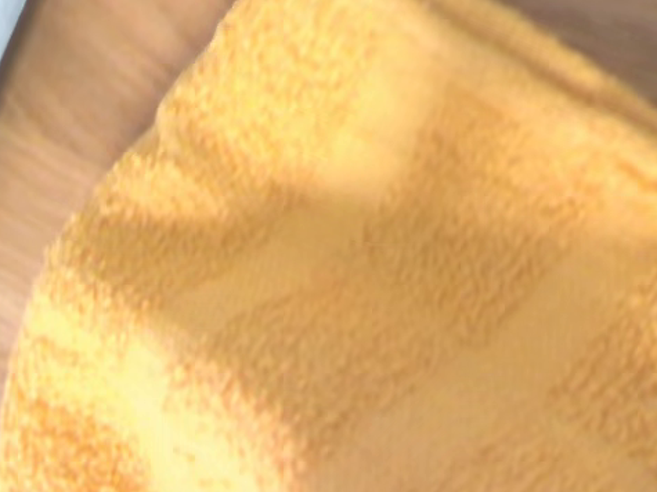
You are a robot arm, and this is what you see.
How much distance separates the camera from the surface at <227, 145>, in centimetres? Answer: 17 centimetres.
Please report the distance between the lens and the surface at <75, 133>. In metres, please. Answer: About 0.20 metres.
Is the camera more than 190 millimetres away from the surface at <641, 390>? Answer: no
